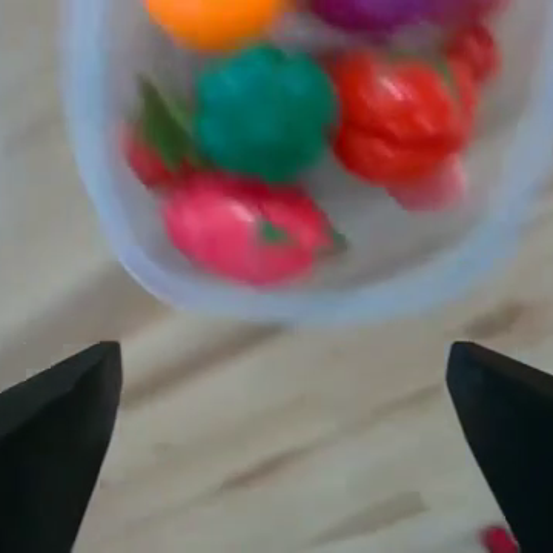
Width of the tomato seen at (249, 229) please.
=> 0.039m
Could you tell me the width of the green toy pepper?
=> 0.045m
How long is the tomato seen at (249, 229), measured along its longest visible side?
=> 0.066m
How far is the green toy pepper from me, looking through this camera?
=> 0.156m
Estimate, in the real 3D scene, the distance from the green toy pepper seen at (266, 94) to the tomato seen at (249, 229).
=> 0.049m
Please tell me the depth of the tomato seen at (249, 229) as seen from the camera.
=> 0.183m
